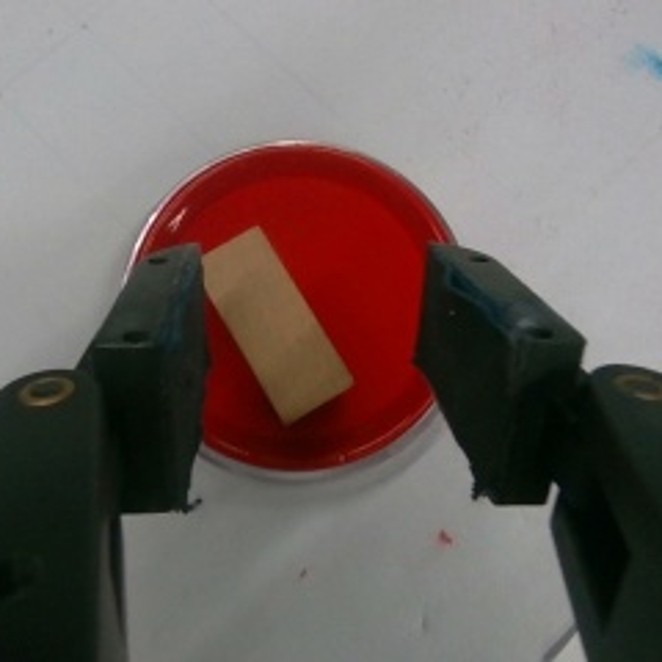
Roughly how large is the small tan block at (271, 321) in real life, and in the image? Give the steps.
True span ~ 3.3 cm
Opposite edges: (226, 244), (319, 404)
Span in the image = sqrt((319 - 226)**2 + (404 - 244)**2) = 185 px
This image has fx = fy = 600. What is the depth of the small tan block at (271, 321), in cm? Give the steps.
Distance from the camera = focal length * true span / span in the image = 600 * 3.3 / 185 = 10.7 cm
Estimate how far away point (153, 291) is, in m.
0.090
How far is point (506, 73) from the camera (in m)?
0.162
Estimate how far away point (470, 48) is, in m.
0.163
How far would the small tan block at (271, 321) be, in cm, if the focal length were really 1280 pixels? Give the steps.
Distance from the camera = focal length * true span / span in the image = 1280 * 3.3 / 185 = 22.8 cm
